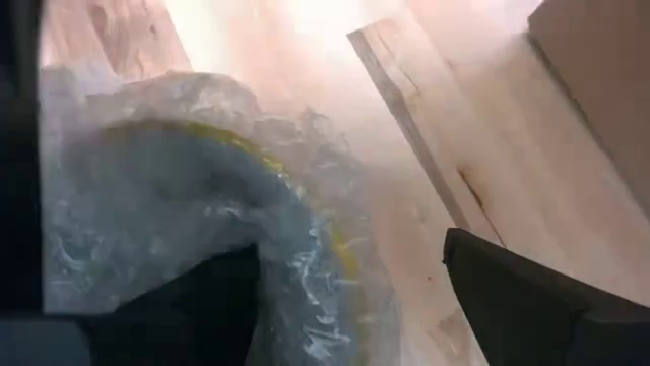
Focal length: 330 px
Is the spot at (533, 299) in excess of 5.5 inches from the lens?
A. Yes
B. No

B

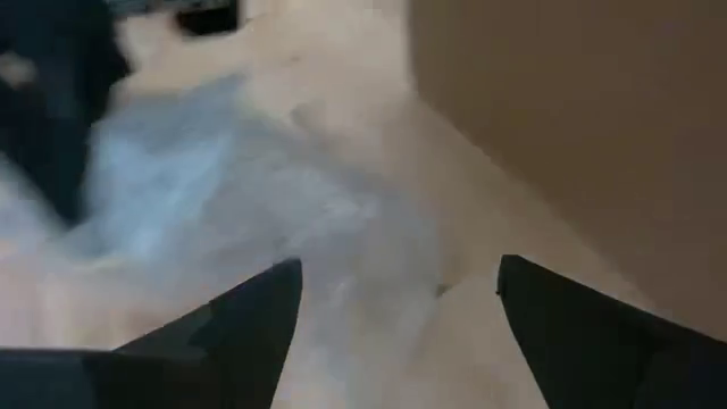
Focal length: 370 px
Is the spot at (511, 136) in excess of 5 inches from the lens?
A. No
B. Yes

B

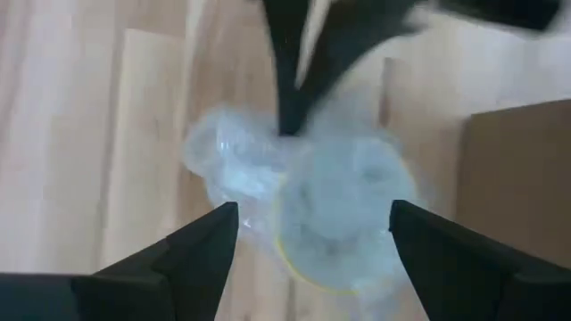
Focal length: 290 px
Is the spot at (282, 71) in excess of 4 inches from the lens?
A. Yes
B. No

A

